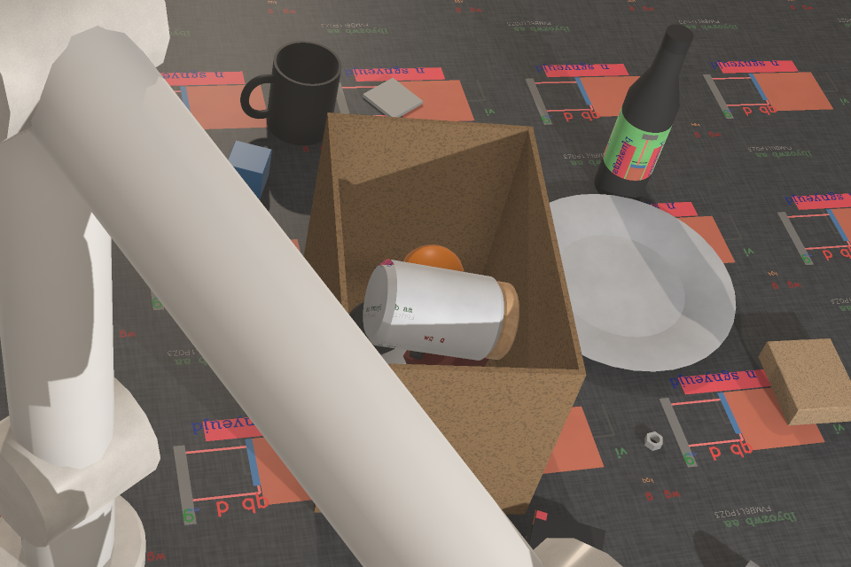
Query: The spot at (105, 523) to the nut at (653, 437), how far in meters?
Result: Around 0.56 meters.
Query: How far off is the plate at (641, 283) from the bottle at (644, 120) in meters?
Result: Around 0.18 meters.
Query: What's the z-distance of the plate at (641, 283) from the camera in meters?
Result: Around 1.50 meters.
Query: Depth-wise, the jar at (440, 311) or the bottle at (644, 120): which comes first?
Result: The jar.
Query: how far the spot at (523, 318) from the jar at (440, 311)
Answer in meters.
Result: Around 0.16 meters.
